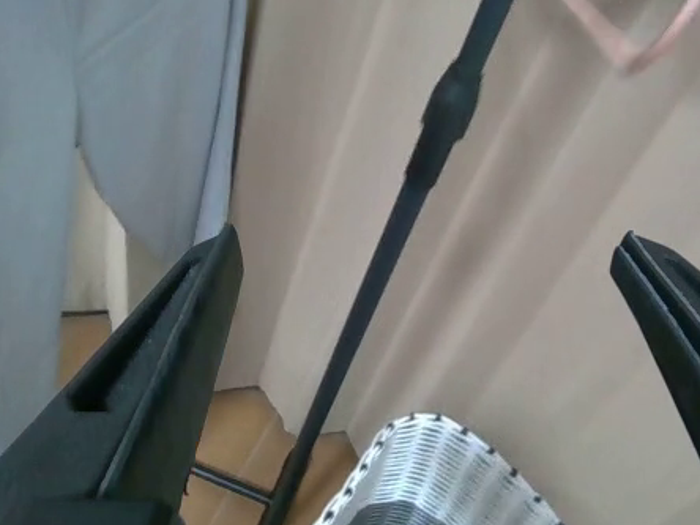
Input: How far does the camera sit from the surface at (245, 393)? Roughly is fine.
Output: Around 97 cm.
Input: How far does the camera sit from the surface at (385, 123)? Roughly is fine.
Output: Around 64 cm.
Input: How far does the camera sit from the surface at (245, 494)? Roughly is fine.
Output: Around 83 cm.
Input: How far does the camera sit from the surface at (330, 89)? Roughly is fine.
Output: Around 64 cm.
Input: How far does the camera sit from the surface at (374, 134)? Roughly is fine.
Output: Around 65 cm.
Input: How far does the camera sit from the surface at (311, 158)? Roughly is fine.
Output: Around 70 cm.
